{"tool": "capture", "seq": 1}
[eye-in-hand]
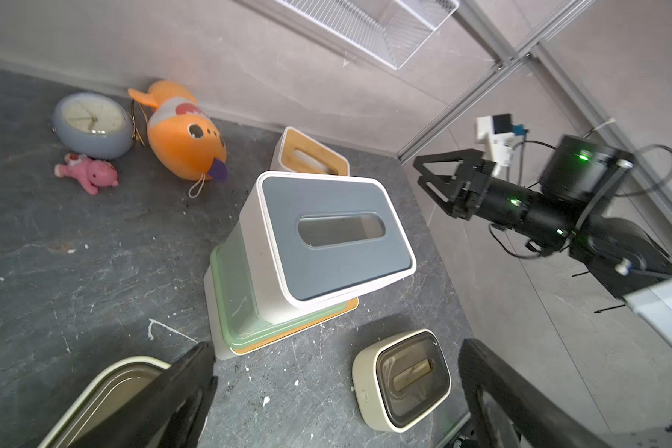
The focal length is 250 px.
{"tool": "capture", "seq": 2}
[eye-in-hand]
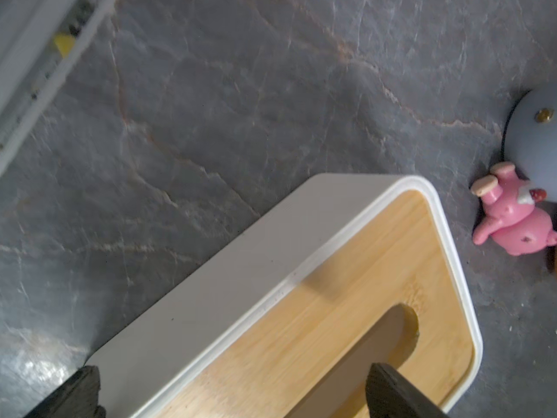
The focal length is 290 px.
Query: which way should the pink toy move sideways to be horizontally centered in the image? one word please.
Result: left
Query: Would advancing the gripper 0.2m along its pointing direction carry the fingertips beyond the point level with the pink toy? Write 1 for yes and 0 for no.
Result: 1
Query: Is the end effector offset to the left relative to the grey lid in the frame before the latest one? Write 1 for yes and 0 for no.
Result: 0
